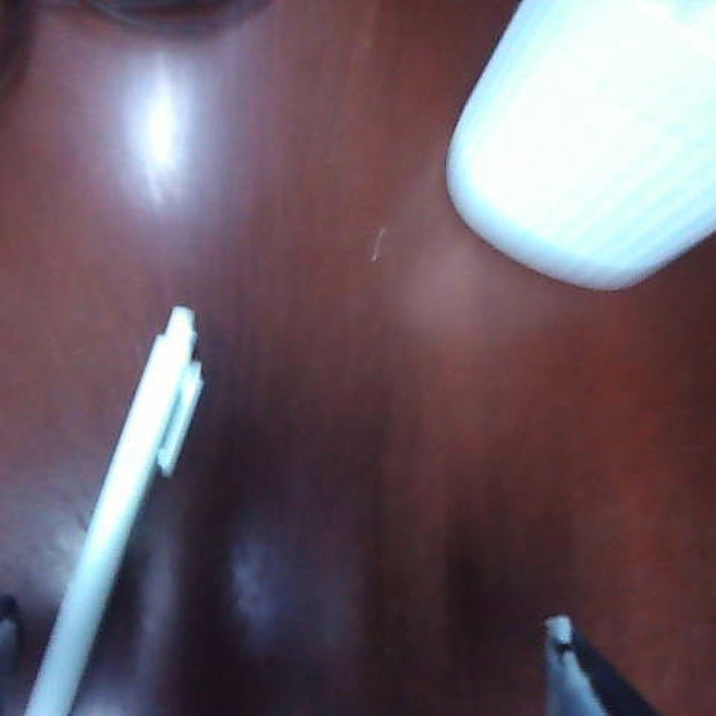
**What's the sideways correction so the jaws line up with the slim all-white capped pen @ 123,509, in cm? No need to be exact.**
left 5

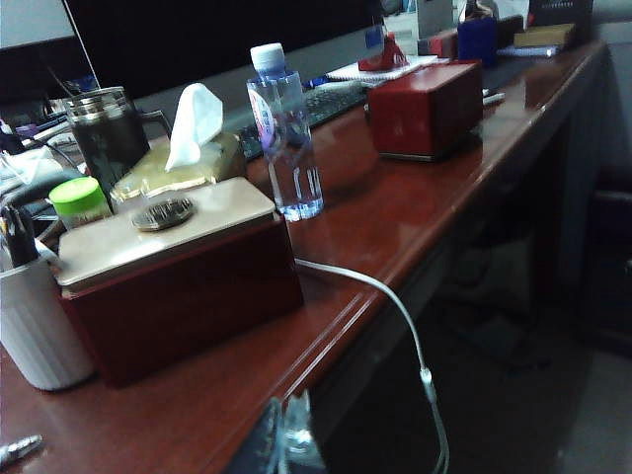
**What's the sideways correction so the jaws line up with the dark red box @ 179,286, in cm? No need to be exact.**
left 10

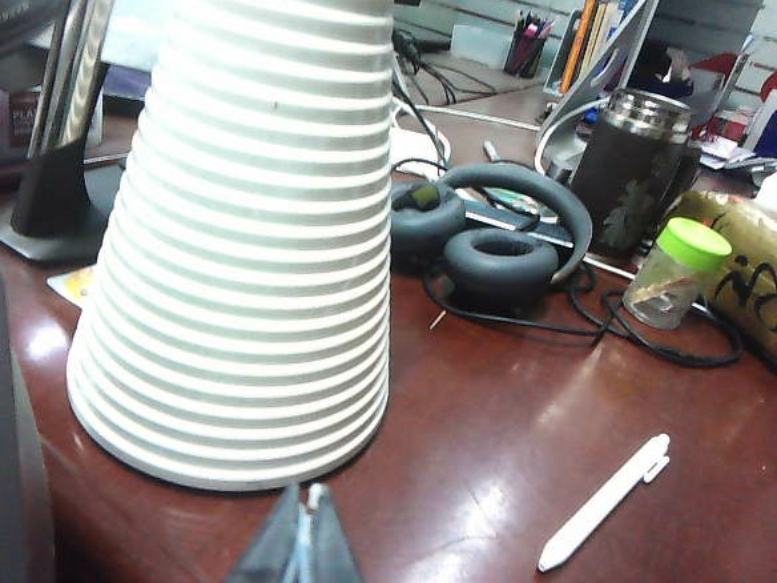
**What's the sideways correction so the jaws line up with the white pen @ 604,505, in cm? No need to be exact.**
right 13

